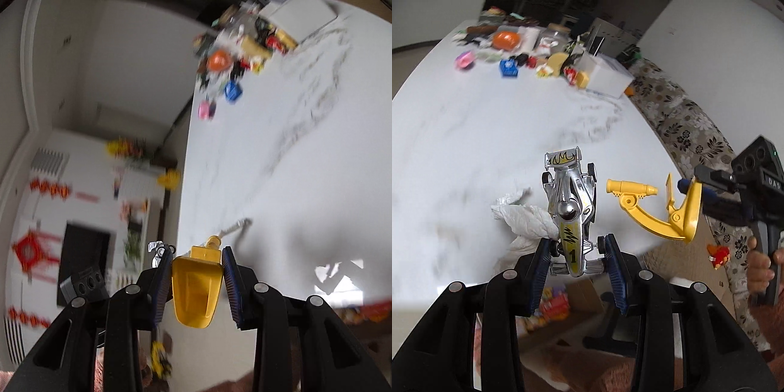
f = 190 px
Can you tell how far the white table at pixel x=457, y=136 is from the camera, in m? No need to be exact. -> It's about 0.25 m away.
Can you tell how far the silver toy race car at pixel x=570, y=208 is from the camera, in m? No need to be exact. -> It's about 0.09 m away.
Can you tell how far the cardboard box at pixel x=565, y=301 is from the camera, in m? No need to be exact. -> It's about 0.75 m away.
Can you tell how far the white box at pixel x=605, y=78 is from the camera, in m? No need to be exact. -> It's about 0.52 m away.
